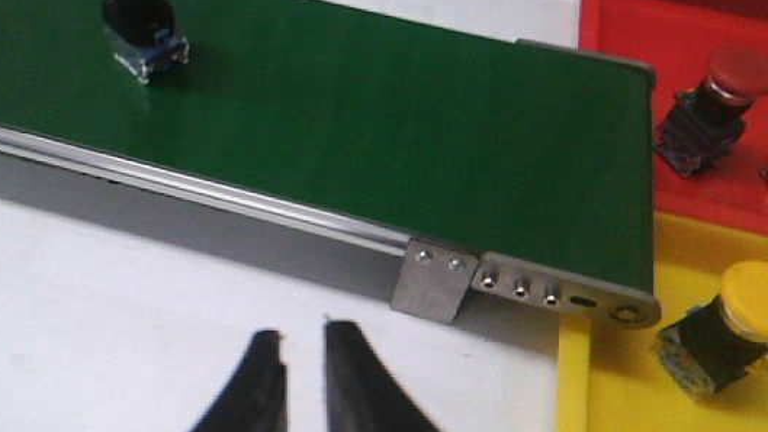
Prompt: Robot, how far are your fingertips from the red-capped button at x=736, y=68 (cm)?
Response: 37.9

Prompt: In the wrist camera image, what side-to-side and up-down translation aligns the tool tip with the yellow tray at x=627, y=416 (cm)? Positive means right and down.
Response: (+15.7, +15.9)

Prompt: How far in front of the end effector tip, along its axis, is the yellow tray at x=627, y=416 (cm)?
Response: 19.5

